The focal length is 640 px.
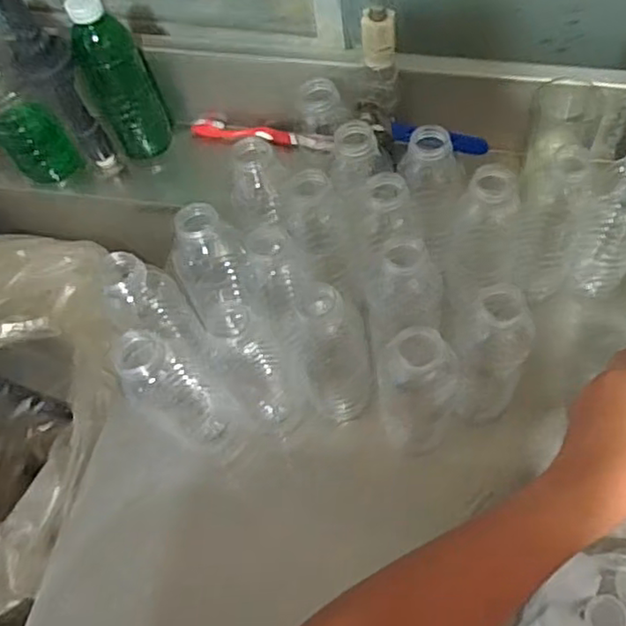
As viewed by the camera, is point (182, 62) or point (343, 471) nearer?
point (343, 471)

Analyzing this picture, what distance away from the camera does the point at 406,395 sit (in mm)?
438

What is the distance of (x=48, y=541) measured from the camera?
0.550 m

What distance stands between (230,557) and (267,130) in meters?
0.449

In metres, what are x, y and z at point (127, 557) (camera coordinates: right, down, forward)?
(-0.146, 0.195, 0.536)

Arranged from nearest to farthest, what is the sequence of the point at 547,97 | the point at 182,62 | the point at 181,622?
the point at 181,622 → the point at 547,97 → the point at 182,62

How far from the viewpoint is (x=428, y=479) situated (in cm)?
53.9

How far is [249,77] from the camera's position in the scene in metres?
0.692

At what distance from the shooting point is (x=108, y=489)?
55.7 cm

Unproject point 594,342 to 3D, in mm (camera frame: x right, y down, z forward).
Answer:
(287, 30, 628)

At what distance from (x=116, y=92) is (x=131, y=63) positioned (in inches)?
1.35

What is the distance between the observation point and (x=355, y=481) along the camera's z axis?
1.816 feet

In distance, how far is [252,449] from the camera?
0.568 meters

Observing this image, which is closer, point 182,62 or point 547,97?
point 547,97

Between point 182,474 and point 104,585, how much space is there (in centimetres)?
9.8

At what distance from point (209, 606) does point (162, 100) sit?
51.8 cm

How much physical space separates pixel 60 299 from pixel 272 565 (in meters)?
0.402

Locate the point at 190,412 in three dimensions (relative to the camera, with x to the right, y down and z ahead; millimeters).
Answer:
(-106, 87, 583)

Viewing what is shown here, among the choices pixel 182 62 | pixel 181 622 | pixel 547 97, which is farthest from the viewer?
pixel 182 62

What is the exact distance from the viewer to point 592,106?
624 millimetres

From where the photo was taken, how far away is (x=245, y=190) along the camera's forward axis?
518mm

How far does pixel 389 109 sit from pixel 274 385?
10.23 inches

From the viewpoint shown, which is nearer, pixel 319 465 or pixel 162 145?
pixel 319 465
